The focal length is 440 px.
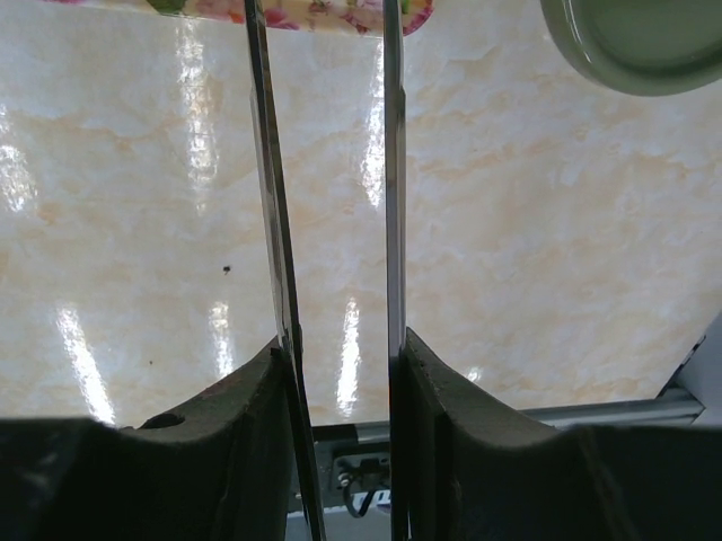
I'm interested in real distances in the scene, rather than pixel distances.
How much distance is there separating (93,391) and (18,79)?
0.716 feet

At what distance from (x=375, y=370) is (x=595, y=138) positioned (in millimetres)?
229

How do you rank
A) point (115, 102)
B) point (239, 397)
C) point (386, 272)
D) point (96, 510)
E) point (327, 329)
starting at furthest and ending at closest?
1. point (327, 329)
2. point (386, 272)
3. point (115, 102)
4. point (239, 397)
5. point (96, 510)

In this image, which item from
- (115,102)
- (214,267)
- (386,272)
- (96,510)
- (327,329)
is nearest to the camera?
(96,510)

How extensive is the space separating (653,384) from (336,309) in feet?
1.164

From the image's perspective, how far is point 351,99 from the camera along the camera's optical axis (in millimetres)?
233

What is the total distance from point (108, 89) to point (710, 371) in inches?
23.88

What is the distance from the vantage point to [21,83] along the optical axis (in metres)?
0.204

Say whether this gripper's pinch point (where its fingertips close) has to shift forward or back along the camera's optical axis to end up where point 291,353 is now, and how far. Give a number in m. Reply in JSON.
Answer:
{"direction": "back", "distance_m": 0.037}

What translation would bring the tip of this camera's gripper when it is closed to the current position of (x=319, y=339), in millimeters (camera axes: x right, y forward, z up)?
(-27, 183, -29)

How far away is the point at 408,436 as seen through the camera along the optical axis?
10.5cm

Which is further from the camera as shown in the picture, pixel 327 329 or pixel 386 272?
pixel 327 329

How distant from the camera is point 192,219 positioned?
0.845 ft

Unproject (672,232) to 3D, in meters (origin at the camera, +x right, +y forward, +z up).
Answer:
(0.235, 0.329, 0.031)

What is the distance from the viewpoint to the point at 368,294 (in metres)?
0.314

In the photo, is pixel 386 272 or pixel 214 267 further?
pixel 386 272

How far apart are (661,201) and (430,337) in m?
0.192

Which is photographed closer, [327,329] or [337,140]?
[337,140]

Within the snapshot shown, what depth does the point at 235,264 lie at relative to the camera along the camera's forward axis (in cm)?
28.1

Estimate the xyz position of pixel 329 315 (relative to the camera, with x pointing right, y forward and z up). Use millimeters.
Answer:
(-22, 319, -29)

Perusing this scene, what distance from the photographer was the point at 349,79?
8.94 inches

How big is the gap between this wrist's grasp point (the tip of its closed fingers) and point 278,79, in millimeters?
144

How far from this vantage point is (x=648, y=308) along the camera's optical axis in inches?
14.81

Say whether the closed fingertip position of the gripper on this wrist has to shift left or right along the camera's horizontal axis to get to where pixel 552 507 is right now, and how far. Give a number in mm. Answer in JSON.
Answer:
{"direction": "right", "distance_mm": 20}

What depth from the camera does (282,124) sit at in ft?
0.770

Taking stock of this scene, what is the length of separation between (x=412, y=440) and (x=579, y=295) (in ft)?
0.992

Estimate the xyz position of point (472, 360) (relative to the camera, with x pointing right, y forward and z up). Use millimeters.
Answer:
(95, 376, -73)
